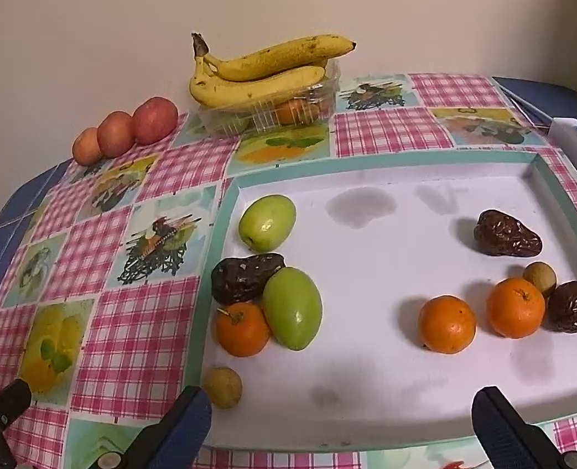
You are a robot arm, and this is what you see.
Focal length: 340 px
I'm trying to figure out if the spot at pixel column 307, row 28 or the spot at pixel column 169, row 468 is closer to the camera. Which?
The spot at pixel column 169, row 468 is closer to the camera.

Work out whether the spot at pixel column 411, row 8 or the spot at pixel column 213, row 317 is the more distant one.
The spot at pixel column 411, row 8, by depth.

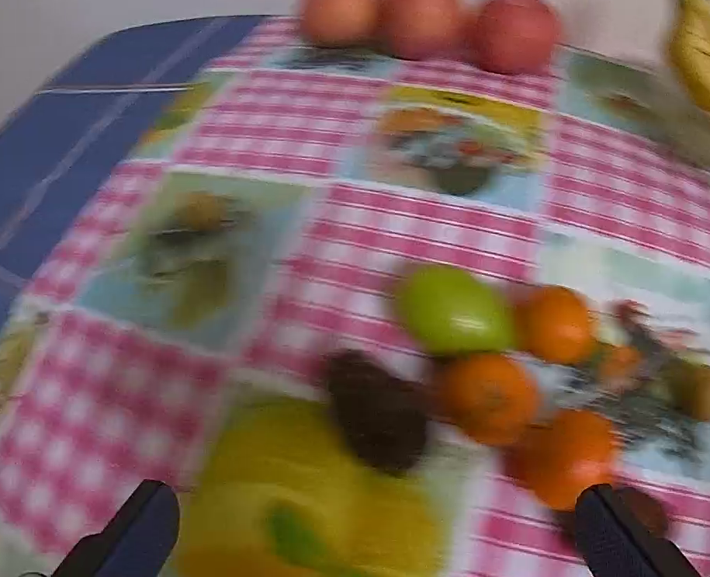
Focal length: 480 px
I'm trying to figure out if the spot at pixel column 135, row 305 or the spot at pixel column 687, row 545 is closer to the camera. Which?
The spot at pixel column 687, row 545 is closer to the camera.

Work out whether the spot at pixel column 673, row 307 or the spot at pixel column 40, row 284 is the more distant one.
The spot at pixel column 40, row 284, by depth.

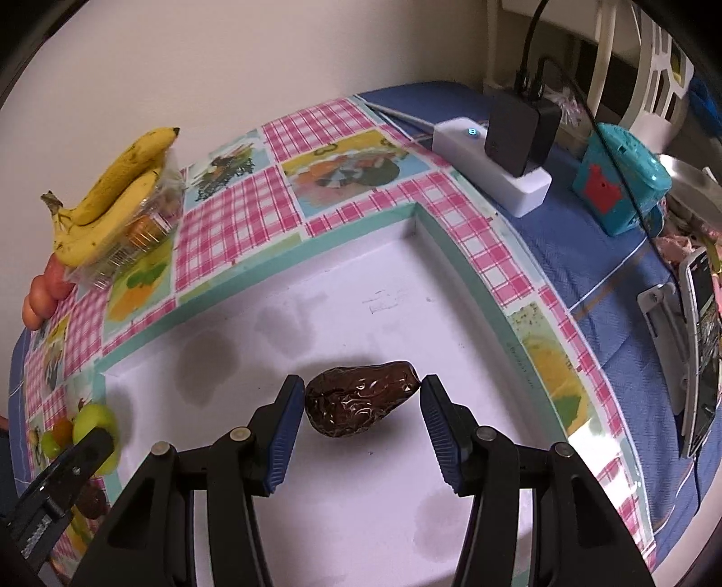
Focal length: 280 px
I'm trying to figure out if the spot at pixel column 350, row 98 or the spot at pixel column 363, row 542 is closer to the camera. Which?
The spot at pixel column 363, row 542 is closer to the camera.

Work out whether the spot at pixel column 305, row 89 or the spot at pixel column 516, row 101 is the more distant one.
The spot at pixel column 305, row 89, by depth.

